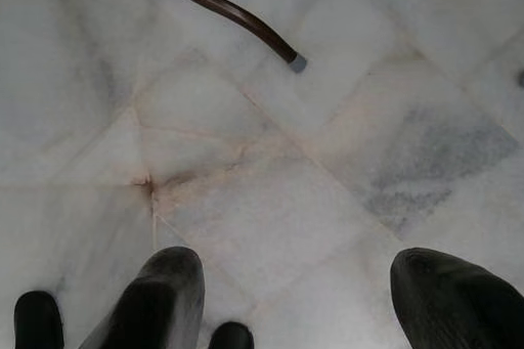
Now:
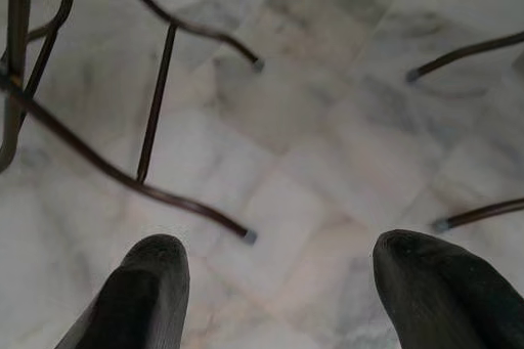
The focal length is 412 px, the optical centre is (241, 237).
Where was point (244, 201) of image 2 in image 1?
[299, 15]
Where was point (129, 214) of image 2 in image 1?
[160, 18]
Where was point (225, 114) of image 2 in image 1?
out of view
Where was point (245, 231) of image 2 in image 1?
[293, 56]
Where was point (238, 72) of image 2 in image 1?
out of view
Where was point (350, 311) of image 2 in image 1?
[395, 165]
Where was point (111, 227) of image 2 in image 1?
[138, 32]
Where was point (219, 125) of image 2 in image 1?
out of view
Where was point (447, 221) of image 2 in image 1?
out of view
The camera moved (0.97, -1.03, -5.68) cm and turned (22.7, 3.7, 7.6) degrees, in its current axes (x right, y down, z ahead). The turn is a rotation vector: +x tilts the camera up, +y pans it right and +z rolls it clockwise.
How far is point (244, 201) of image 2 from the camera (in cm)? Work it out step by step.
Match in image 1: (299, 15)
Lens distortion: small
Without the rotation = (299, 15) rotated by (-22.7, -3.7, -7.6) degrees = (251, 194)
Parallax in x = 251 − 244 = 7 px, too small to triangulate
Estimated depth ≈ 83.6 cm
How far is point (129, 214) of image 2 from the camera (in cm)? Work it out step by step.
Match in image 1: (160, 18)
Lens distortion: small
Without the rotation = (160, 18) rotated by (-22.7, -3.7, -7.6) degrees = (127, 209)
Parallax in y = 209 − 214 = -5 px, too small to triangulate
Estimated depth ≈ 82.7 cm
